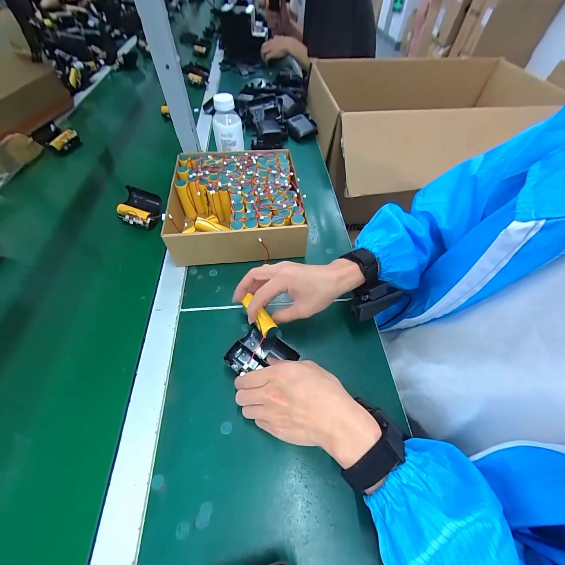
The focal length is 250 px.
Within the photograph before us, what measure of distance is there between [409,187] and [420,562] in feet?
2.01

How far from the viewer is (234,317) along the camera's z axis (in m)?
0.39

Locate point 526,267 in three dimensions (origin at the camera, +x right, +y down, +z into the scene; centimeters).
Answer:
(18.7, -1.1, 19.5)

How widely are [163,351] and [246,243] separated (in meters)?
0.20

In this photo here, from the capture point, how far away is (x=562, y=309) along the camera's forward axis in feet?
0.58

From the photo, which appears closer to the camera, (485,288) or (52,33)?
(485,288)

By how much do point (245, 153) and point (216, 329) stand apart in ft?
1.18

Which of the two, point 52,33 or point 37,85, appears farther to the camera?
point 52,33

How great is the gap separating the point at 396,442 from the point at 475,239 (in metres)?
0.22

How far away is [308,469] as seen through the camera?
0.28m

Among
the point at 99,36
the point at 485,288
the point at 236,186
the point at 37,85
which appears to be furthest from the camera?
the point at 99,36

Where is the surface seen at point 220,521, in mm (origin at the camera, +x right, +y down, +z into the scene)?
(-62, 241, 257)

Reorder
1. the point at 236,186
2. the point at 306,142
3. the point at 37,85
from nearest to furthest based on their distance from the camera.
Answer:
the point at 236,186 < the point at 306,142 < the point at 37,85

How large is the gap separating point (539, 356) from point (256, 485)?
0.28m

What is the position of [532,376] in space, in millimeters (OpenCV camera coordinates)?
(181, 68, 183)

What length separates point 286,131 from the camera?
0.69 metres

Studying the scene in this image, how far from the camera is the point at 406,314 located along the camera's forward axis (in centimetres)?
41.5

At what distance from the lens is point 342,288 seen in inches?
12.73

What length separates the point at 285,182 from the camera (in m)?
0.46

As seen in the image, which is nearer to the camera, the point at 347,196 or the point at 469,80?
the point at 347,196

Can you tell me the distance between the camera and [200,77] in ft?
3.12

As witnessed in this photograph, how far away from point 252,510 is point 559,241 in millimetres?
354

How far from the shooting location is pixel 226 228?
0.46 m
